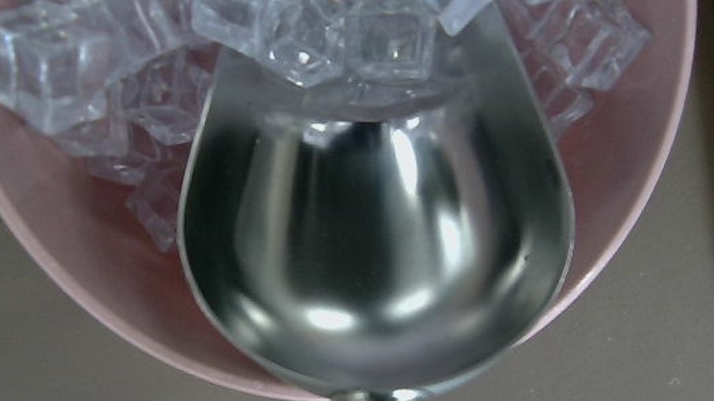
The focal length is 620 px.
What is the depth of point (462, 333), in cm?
13.7
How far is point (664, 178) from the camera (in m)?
0.284
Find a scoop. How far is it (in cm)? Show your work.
Location: (373, 249)
Endpoints: (233, 343), (558, 287)
Apparent span = sqrt((558 - 233)**2 + (343 - 287)**2) = 330 px
Actual span ~ 7.6 cm
Depth = focal length * actual span / apparent span = 620 * 7.6 / 330 = 14.3 cm
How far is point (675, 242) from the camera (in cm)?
28.7
